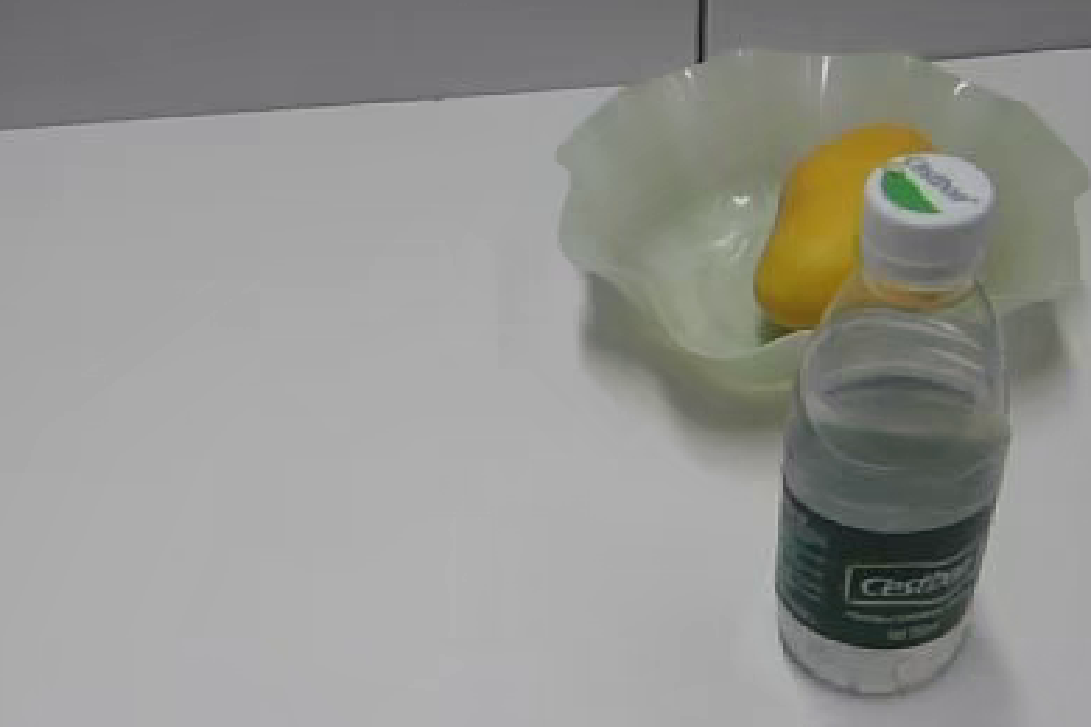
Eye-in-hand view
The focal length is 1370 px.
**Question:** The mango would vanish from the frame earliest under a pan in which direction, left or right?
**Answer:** left

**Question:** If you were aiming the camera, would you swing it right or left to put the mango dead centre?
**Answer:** right

